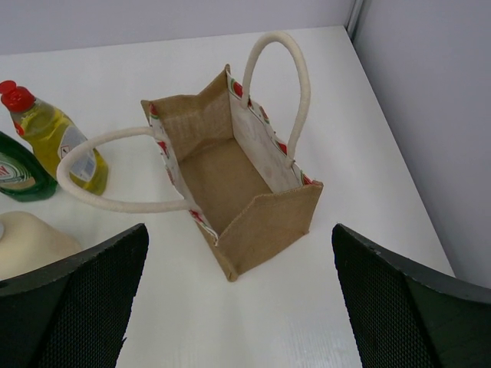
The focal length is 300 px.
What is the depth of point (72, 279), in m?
0.083
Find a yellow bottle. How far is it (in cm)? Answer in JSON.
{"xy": [41, 124], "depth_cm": 35.6}
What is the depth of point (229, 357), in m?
0.375
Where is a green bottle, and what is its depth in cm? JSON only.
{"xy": [24, 180], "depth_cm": 43.8}
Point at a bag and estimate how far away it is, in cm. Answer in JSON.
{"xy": [261, 222], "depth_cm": 33.6}
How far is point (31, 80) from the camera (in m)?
0.620
